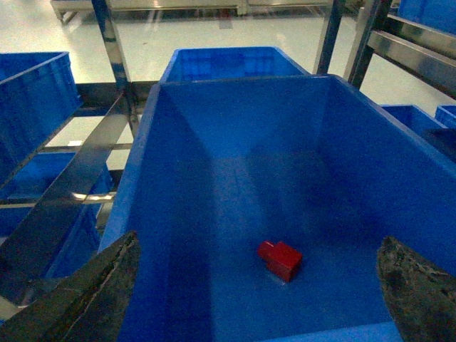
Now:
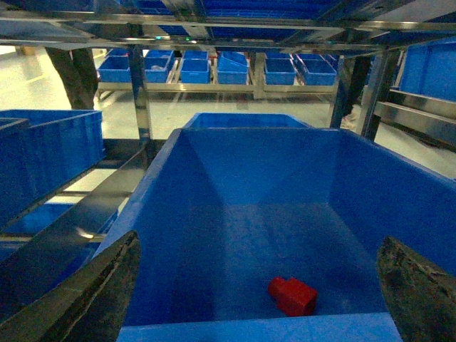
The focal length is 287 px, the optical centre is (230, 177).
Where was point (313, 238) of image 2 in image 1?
[300, 192]
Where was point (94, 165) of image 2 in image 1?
[72, 115]
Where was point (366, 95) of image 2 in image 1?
[361, 20]
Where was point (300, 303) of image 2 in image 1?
[287, 267]
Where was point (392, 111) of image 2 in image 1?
[386, 43]
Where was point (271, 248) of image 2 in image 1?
[260, 205]
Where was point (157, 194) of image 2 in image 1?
[143, 182]
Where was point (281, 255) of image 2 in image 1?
[270, 212]
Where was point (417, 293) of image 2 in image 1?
on the gripper
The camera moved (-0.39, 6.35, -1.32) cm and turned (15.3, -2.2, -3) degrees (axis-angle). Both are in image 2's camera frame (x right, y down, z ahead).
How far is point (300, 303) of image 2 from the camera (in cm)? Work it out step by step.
Same point in image 1: (287, 267)
Lens distortion: small
Without the rotation = (287, 267) rotated by (-15.3, 2.2, 3) degrees = (300, 366)
Parallax in y = 366 - 303 = 63 px
Pixels from centre = 366 - 177 = 189 px
Depth = (focal length × move down - pixels from centre × move ahead) / parallax = (287 × 6.35 - 189 × (-1.32)) / 63 = (1822.45 - (-249.48)) / 63 = 2071.93 / 63 = 32.9 cm
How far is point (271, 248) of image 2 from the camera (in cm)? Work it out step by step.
Same point in image 1: (260, 205)
Lens distortion: small
Without the rotation = (260, 205) rotated by (-15.3, 2.2, 3) degrees = (270, 289)
Parallax in y = 289 - 248 = 41 px
Pixels from centre = 289 - 177 = 112 px
Depth = (focal length × move down - pixels from centre × move ahead) / parallax = (287 × 6.35 - 112 × (-1.32)) / 41 = (1822.45 - (-147.84)) / 41 = 1970.29 / 41 = 48.1 cm
